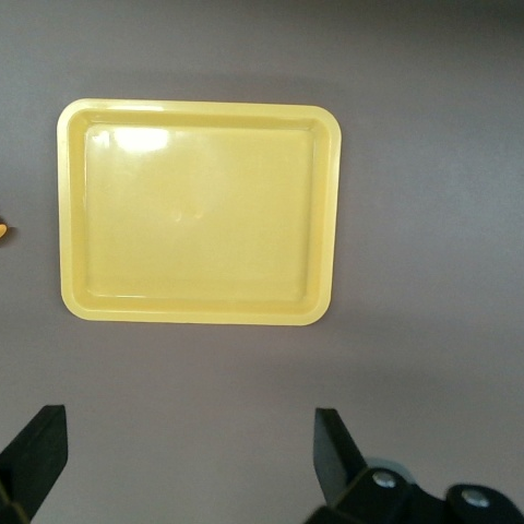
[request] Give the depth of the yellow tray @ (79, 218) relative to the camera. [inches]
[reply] 20.7 in.
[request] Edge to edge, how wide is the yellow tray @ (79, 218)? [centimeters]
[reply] 33.3 cm.
